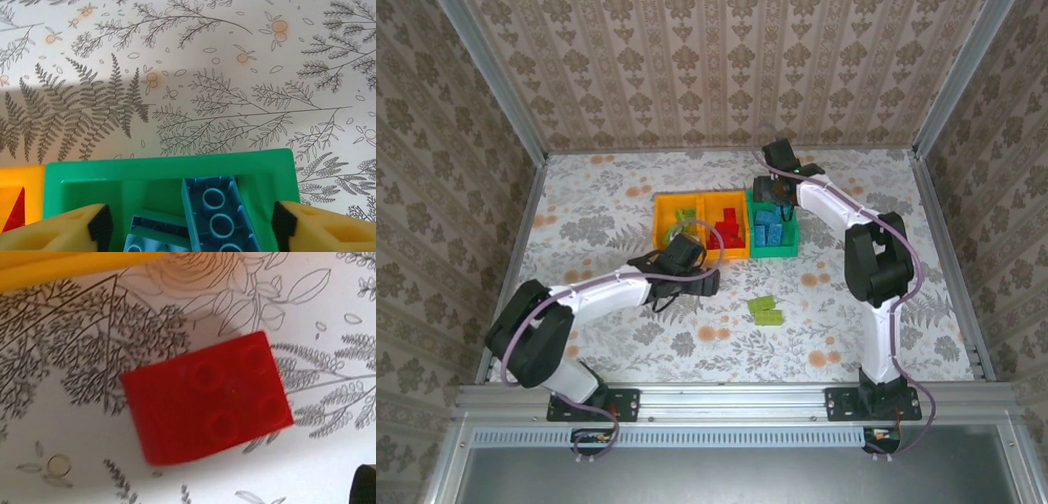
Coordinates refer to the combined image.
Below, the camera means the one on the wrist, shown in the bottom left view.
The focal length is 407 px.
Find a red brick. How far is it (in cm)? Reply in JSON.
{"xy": [209, 397], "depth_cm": 12.4}
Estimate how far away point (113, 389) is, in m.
0.14
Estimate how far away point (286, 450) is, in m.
0.14
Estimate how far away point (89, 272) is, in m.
0.12
